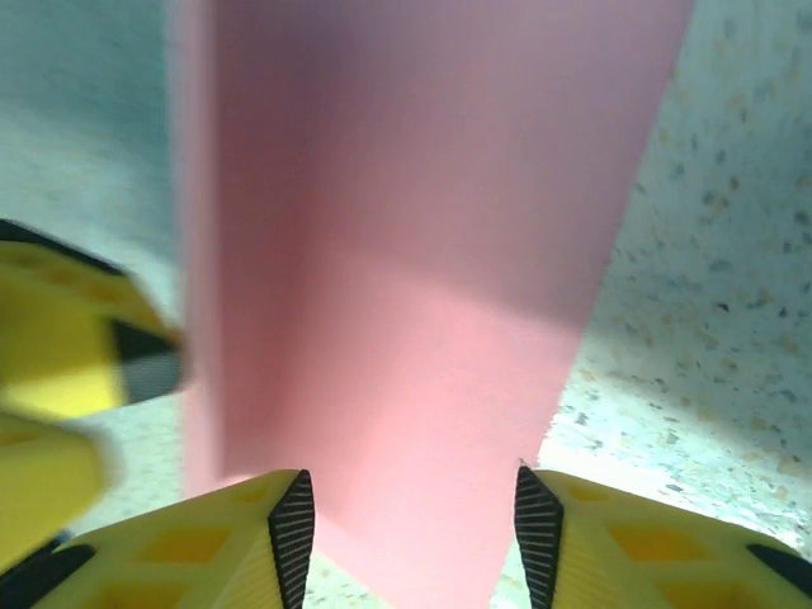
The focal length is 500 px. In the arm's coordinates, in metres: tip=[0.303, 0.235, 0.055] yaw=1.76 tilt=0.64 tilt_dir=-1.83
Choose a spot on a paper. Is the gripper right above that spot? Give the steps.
Paper: at (406, 254)
Where the gripper would land: (512, 411)
Offset right in the image ≈ -0.032 m
Offset up in the image ≈ 0.040 m
Image right, in the arm's axes = (cos(yaw), sin(yaw)) = (cos(1.76), sin(1.76)) = (-0.188, 0.982)
Image up, in the arm's axes = (-sin(yaw), cos(yaw)) = (-0.982, -0.188)
Move = offset right × image right + offset up × image up = -0.032 × (-0.188, 0.982) + 0.040 × (-0.982, -0.188) = (-0.033, -0.039) m
Target = tip + move = (0.303, 0.235) + (-0.033, -0.039) = (0.270, 0.196) m
Distance to move = √((-0.033)² + (-0.039)²) = 0.051 m
Lined up (within 0.02 m)? 0.051 ≥ 0.02, so no
